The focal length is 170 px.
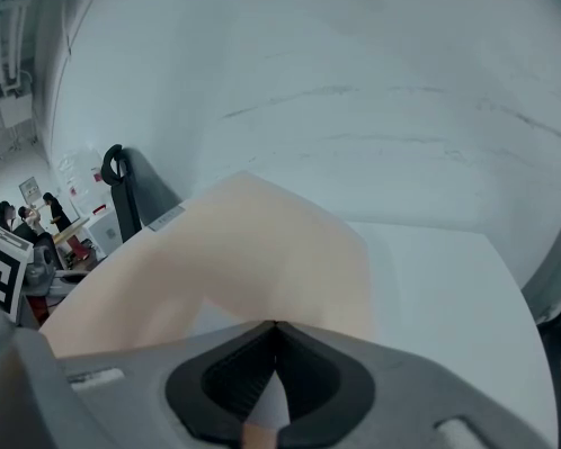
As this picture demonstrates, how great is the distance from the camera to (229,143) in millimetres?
459

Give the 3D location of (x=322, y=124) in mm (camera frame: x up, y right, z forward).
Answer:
(229, 96, 353)

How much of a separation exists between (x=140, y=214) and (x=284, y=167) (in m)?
1.034

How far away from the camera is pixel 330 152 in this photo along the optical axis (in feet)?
1.250

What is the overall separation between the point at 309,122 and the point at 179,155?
47.0 cm

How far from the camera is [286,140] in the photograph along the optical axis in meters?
0.402

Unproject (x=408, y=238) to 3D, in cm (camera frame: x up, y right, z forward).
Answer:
(-2.8, 29.8, 34.3)

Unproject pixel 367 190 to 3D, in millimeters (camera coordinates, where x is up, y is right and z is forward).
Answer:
(85, 216, 394)

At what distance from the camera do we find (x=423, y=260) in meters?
0.285

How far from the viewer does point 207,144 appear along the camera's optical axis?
1.587 ft

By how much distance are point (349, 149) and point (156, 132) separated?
0.676 metres

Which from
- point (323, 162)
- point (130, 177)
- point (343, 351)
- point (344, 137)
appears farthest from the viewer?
point (130, 177)

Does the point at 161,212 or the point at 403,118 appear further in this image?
the point at 161,212

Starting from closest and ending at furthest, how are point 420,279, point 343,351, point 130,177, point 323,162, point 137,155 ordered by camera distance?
point 343,351
point 420,279
point 323,162
point 137,155
point 130,177

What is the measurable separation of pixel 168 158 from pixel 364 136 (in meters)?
0.666

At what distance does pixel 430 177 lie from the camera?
314 millimetres

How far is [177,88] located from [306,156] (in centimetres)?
46.4

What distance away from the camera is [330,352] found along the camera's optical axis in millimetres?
64

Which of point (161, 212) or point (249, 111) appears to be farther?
point (161, 212)

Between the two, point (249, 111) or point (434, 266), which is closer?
point (434, 266)

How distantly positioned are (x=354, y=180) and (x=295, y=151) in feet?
0.531

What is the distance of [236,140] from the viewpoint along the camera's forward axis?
0.447 m

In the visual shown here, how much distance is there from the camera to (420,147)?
0.295m
